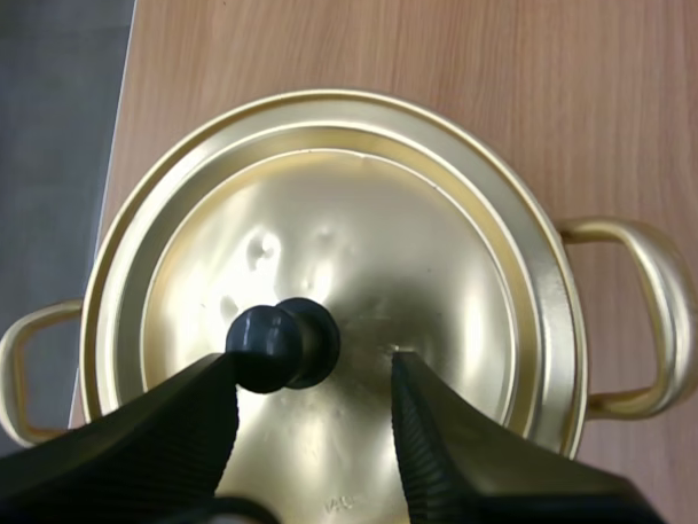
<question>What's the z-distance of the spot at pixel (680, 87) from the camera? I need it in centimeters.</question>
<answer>About 17.8 cm</answer>
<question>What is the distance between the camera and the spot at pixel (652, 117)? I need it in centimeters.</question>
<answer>About 18.0 cm</answer>
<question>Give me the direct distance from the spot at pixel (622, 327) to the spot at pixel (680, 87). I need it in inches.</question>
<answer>About 4.0 in</answer>
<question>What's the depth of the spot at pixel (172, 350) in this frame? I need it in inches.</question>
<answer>About 6.4 in</answer>
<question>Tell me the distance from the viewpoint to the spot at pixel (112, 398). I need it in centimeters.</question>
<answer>About 15.7 cm</answer>
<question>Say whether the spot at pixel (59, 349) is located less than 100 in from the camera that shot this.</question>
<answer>Yes</answer>
